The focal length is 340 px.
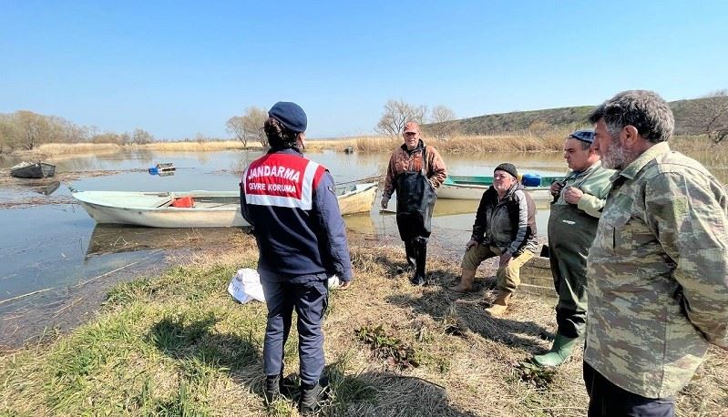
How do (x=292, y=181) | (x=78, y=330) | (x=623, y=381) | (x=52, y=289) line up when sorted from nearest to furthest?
1. (x=623, y=381)
2. (x=292, y=181)
3. (x=78, y=330)
4. (x=52, y=289)

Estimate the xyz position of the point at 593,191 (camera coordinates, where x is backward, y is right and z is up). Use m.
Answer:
(-2.62, 1.77, 0.13)

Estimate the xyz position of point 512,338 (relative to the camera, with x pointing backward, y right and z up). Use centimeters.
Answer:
(-329, 143, -125)

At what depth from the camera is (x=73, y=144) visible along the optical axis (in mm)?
51375

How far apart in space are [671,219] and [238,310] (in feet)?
12.1

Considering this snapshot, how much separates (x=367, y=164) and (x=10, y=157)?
1497 inches

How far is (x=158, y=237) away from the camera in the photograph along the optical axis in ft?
29.5

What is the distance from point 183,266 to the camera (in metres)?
5.54

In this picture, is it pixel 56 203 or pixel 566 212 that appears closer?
pixel 566 212

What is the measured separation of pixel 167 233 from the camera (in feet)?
30.4

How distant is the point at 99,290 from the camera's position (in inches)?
211

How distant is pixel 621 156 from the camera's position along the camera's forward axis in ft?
4.71

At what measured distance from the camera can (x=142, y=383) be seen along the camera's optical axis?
2525 mm

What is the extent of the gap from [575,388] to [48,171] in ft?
91.6

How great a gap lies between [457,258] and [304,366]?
4892 millimetres

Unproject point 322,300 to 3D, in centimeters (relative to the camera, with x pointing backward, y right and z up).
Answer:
(-225, -28, -61)

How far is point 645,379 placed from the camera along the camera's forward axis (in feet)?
4.40

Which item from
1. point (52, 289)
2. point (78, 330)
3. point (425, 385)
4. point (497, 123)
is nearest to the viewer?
point (425, 385)

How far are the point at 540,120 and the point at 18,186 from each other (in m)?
77.9

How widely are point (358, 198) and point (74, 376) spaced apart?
8.56m

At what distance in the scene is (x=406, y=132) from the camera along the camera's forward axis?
14.1 feet

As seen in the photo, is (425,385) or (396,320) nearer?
(425,385)
